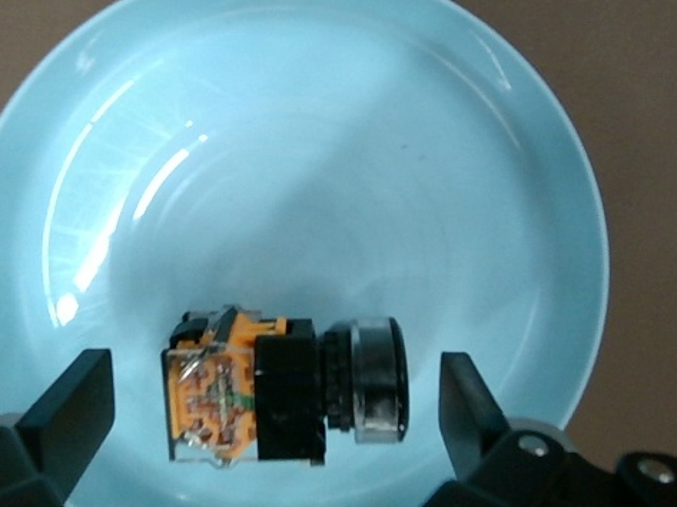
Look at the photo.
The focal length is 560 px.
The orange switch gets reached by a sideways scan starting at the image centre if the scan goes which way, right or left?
Left.
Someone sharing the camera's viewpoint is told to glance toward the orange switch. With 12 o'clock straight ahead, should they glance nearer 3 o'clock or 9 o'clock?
9 o'clock.
